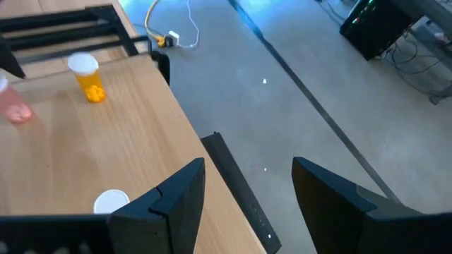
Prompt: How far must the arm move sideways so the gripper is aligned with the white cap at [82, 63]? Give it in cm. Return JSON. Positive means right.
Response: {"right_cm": -16.5}

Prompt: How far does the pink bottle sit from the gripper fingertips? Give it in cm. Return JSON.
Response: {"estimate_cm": 27.4}

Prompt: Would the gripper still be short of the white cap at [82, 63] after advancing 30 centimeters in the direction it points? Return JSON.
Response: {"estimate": false}

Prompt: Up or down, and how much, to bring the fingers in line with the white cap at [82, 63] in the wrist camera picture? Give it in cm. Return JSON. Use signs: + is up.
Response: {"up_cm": 3.6}

